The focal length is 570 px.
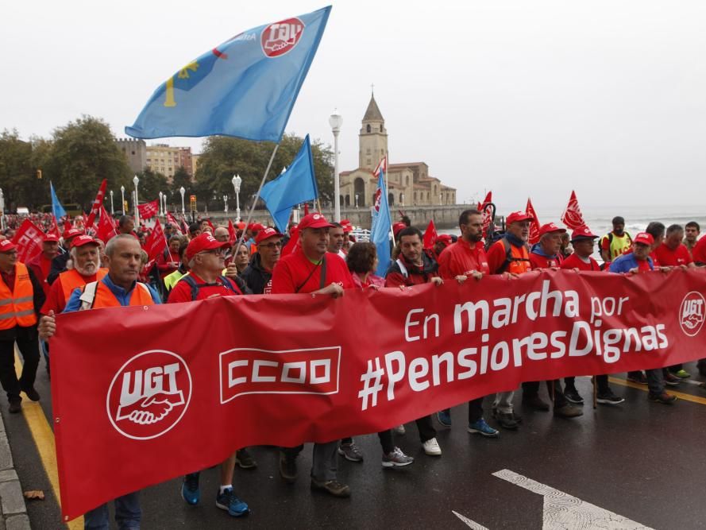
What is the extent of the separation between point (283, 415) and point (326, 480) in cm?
68

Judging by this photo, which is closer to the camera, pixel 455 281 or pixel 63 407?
pixel 63 407

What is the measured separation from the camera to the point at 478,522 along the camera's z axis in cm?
380

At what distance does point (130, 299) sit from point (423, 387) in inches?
93.6

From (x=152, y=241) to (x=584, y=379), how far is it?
7502 mm

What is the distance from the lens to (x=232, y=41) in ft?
17.4

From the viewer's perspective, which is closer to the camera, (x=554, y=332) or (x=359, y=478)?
(x=359, y=478)

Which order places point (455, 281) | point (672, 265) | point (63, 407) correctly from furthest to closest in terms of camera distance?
point (672, 265), point (455, 281), point (63, 407)

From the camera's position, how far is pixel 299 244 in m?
4.54

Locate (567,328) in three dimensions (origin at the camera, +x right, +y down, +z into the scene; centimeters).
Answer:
(204, 61, 544)

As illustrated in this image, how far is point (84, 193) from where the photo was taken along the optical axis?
76.4 meters

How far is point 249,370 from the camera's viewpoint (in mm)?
3871

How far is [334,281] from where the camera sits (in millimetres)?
4445

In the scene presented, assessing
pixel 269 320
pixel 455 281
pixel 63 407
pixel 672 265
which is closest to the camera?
pixel 63 407

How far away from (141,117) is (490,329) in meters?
3.62

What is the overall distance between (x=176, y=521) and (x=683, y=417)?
4.75m

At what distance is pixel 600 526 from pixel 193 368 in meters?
2.82

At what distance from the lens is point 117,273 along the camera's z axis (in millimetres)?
3581

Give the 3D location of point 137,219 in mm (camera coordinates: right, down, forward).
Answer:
(-11325, -2381, 30008)

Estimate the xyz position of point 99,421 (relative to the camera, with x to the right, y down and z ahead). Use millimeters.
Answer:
(-1430, 883, 3220)

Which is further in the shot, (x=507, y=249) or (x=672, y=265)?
(x=672, y=265)

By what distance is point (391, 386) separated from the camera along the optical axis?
4453mm

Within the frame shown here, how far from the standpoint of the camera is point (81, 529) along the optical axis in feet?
12.8
